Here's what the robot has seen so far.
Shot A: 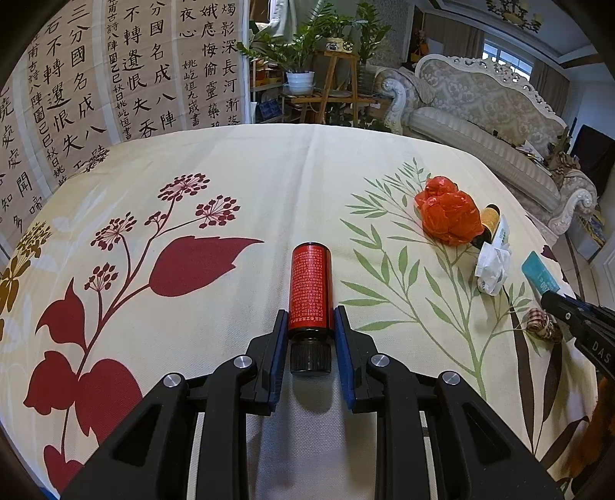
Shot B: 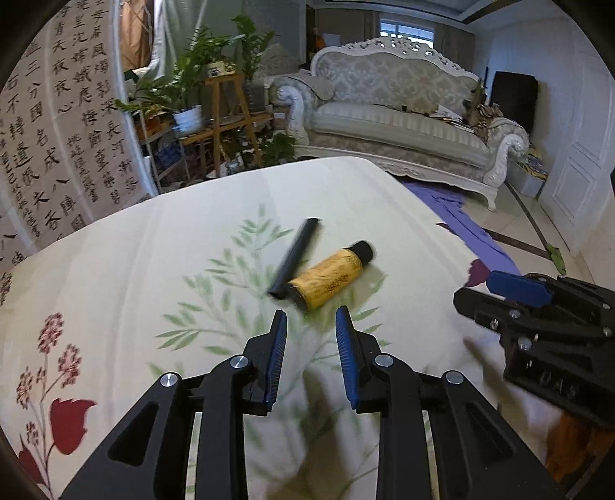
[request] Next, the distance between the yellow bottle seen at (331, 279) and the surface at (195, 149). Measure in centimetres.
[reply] 152.9
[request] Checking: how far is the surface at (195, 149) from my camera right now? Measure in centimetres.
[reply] 127.4
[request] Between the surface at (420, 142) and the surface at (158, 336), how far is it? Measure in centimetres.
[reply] 160.0
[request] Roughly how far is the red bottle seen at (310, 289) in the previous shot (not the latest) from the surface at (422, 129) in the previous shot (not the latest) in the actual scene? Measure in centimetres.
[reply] 168.9
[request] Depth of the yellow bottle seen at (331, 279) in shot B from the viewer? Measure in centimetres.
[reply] 15.4
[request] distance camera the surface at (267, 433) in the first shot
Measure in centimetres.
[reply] 8.9
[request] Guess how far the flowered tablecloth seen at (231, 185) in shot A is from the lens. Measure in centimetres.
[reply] 21.4
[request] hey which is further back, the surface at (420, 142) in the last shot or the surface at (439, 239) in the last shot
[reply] surface at (420, 142) in the last shot
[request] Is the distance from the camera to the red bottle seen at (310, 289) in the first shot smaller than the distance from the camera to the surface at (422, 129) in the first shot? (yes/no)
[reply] Yes
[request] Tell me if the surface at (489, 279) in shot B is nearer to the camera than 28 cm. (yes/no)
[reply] Yes
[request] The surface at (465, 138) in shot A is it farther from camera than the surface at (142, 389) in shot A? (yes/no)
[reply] Yes
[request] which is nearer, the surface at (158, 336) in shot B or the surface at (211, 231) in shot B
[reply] surface at (158, 336) in shot B
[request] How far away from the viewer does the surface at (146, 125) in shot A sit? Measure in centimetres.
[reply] 61.8
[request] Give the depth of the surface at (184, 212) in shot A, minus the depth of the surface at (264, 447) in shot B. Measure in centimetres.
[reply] 8.8
